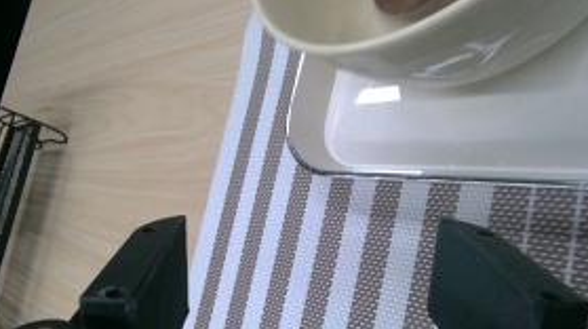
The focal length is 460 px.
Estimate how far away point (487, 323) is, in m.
0.08
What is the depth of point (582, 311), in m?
0.06
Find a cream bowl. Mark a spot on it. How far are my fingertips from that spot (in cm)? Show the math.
Where the fingertips would meet: at (301, 241), depth ≈ 11.2 cm
Cream bowl: at (508, 7), depth ≈ 10.4 cm
Ahead = object depth − fingertip depth = 10.4 − 11.2 = -0.8 cm
Right of the fingertips ≈ 4.7 cm
Down from the fingertips ≈ -5.4 cm
Total distance = √(ahead² + right² + down²) = √((-0.8)² + 4.7² + (-5.4)²) = 7.2 cm
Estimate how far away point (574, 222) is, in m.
0.14
